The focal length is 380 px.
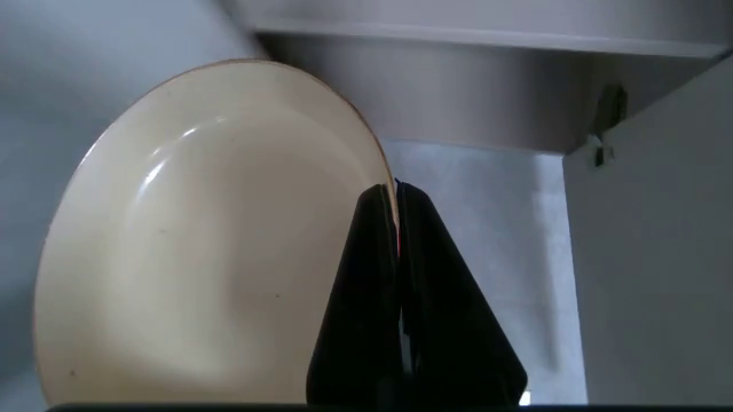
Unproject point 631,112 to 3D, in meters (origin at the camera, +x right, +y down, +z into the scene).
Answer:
(0.295, -0.102, 0.407)

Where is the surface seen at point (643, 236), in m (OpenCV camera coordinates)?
(0.285, 0.032, 0.378)

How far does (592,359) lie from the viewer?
0.502m

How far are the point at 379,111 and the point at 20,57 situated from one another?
1.549 ft

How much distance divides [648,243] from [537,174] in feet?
1.066

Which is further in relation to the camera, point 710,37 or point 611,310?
point 611,310

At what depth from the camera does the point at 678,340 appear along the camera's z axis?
0.333 meters

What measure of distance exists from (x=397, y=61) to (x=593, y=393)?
0.582 metres

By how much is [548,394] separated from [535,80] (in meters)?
0.535

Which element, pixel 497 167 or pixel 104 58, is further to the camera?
pixel 497 167

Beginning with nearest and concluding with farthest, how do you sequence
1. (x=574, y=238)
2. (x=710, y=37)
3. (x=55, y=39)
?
(x=710, y=37), (x=55, y=39), (x=574, y=238)

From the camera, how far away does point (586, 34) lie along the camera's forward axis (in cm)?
27.6

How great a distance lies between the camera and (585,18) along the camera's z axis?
276 millimetres

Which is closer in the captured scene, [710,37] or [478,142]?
[710,37]

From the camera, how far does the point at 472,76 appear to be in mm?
624

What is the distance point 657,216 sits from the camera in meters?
0.351

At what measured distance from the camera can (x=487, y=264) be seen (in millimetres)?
674

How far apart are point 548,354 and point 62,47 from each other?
803 millimetres

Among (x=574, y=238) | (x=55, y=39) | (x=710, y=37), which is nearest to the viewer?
(x=710, y=37)

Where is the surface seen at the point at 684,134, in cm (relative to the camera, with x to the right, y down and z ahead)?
(26.8, -5.9, 30.9)

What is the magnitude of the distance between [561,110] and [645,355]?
371 millimetres

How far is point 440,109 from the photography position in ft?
2.078

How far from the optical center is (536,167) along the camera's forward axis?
0.680 meters
